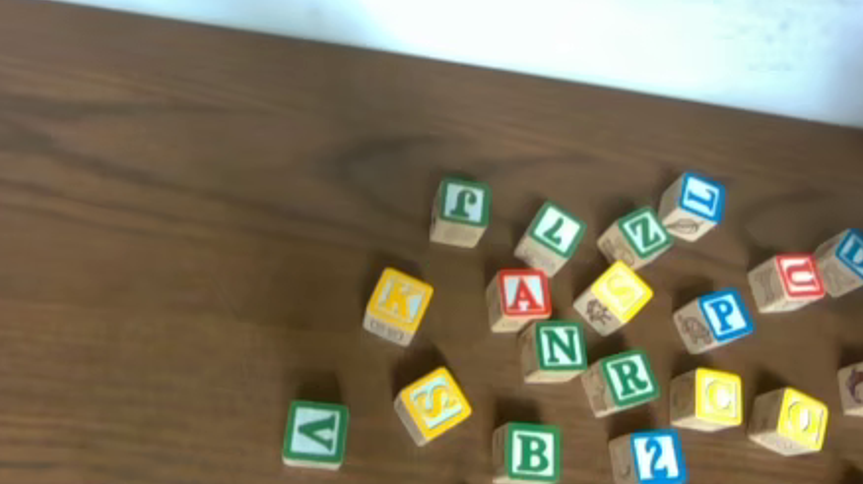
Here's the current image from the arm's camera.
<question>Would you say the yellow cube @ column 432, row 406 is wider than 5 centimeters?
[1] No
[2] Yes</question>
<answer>1</answer>
